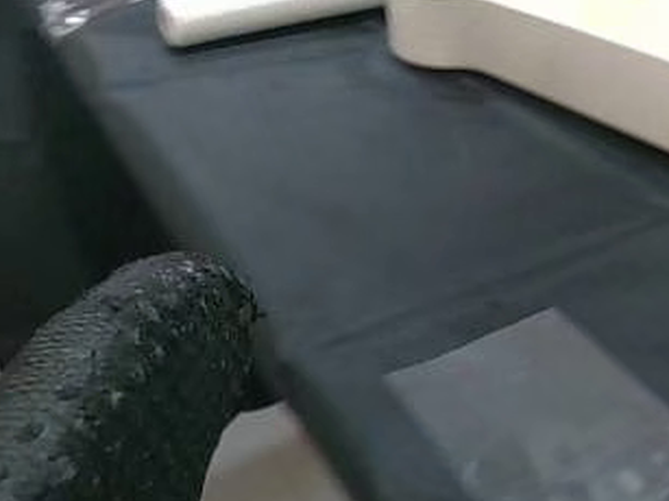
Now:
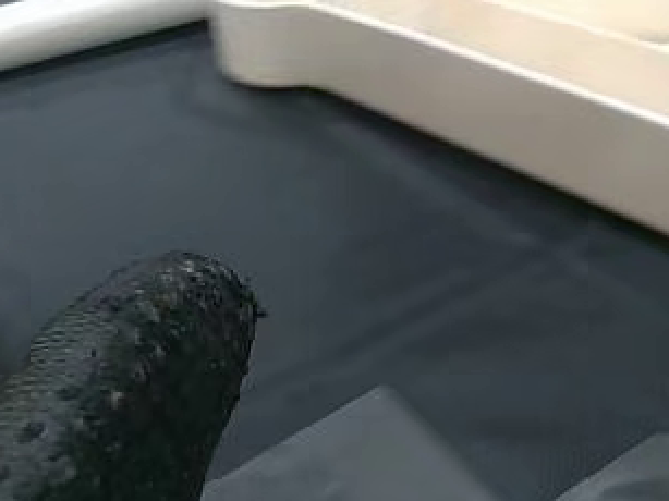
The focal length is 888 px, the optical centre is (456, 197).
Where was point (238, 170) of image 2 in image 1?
[414, 133]
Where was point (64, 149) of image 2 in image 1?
[262, 107]
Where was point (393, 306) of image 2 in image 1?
[558, 248]
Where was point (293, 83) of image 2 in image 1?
[455, 66]
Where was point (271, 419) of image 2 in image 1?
[462, 324]
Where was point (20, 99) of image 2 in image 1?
[219, 65]
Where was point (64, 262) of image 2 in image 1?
[275, 195]
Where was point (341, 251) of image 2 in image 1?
[509, 202]
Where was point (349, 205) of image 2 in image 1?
[513, 167]
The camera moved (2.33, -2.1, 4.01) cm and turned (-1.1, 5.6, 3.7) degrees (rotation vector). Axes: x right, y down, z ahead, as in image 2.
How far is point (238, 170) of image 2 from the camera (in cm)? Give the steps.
Same point in image 1: (414, 133)
Lens distortion: small
With the camera's turn undone = (414, 133) rotated by (1.1, -5.6, -3.7) degrees = (322, 121)
Parallax in x = 322 − 238 = 84 px
Pixels from centre = 322 − 456 = -134 px
Depth = (focal length × move right − pixels from centre × move ahead) / parallax = (888 × 2.33 − (-134) × 4.01) / 84 = (2069.04 − (-537.34)) / 84 = 2606.38 / 84 = 31.0 cm
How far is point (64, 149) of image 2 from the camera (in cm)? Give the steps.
Same point in image 1: (262, 107)
Lens distortion: small
With the camera's turn undone = (262, 107) rotated by (1.1, -5.6, -3.7) degrees = (162, 103)
Parallax in x = 162 − 64 = 98 px
Pixels from centre = 162 − 456 = -294 px
Depth = (focal length × move right − pixels from centre × move ahead) / parallax = (888 × 2.33 − (-294) × 4.01) / 98 = (2069.04 − (-1178.94)) / 98 = 3247.98 / 98 = 33.1 cm
